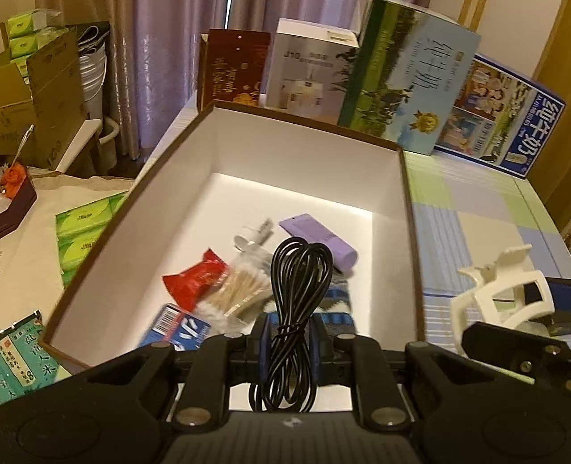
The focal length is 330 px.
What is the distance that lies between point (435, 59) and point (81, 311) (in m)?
0.58

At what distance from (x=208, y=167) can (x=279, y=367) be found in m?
0.36

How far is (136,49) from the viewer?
4.073ft

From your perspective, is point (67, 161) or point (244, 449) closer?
point (244, 449)

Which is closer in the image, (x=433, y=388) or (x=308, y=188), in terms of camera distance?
(x=433, y=388)

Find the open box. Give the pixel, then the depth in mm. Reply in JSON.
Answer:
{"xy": [256, 144], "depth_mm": 422}

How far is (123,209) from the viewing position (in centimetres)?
24.5

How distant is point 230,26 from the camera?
118.9 centimetres

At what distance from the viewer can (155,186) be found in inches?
11.60

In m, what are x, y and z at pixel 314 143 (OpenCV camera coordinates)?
(0.036, -0.111, 0.405)

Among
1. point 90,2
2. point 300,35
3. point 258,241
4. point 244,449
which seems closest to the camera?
point 244,449

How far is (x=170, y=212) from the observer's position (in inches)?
13.78

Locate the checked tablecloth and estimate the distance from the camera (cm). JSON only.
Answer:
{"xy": [479, 207], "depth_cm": 52.6}

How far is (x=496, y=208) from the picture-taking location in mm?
536

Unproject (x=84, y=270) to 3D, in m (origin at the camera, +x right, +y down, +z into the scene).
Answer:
(-0.141, 0.026, 0.203)

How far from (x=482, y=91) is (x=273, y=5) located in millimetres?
1005

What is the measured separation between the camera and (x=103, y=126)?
1435 millimetres

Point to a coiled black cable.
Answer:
(296, 278)

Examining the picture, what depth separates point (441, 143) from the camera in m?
0.62

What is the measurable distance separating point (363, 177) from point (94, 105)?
132.2 centimetres
